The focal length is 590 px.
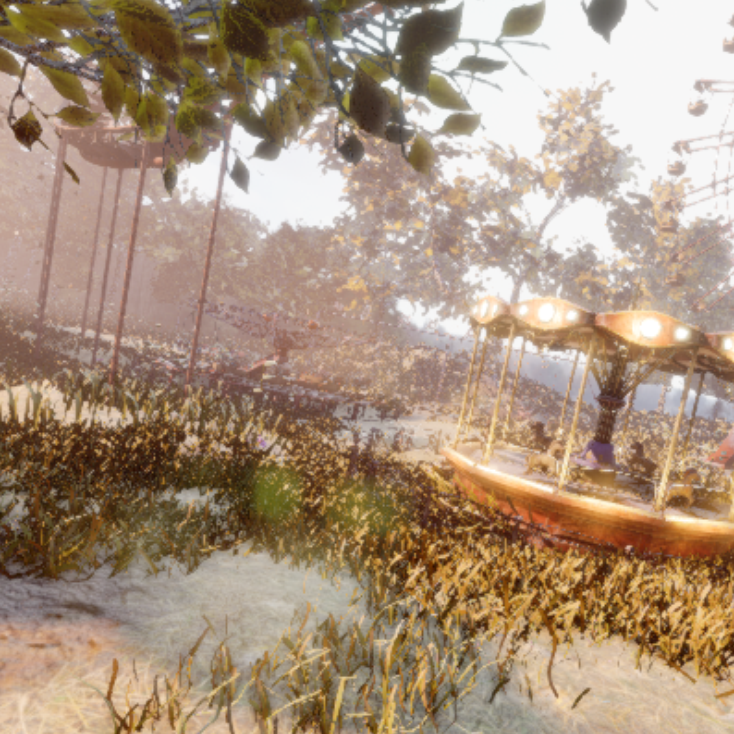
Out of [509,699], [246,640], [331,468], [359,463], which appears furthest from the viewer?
[359,463]

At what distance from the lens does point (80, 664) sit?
3.56 metres

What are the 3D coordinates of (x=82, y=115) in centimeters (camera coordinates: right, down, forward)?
(-146, -129, 346)

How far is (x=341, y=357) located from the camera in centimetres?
6880

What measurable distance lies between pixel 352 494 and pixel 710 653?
10.8 meters

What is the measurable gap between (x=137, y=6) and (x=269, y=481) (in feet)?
33.9

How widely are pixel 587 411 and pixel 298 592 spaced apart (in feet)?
212

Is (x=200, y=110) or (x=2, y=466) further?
(x=2, y=466)

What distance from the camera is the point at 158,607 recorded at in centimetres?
439

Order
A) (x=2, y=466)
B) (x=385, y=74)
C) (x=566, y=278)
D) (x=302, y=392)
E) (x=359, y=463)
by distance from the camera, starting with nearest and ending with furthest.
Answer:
(x=385, y=74)
(x=2, y=466)
(x=359, y=463)
(x=302, y=392)
(x=566, y=278)

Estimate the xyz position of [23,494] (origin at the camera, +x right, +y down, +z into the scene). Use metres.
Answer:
(-3.56, 1.39, 6.61)

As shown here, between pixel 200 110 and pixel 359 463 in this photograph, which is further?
pixel 359 463

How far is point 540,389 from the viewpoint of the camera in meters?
63.0

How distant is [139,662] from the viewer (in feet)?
12.0

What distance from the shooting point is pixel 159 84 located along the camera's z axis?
2.57 m

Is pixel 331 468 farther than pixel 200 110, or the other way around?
pixel 331 468

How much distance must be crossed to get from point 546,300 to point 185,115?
1031 cm

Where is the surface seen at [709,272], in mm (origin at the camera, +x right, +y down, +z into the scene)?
(46080, -12478, 75850)

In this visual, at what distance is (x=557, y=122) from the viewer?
65779 millimetres

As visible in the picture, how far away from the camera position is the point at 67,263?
86.9 metres

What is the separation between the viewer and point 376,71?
9.33 feet

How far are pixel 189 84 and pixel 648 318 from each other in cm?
1025

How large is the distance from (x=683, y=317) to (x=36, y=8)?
281 feet
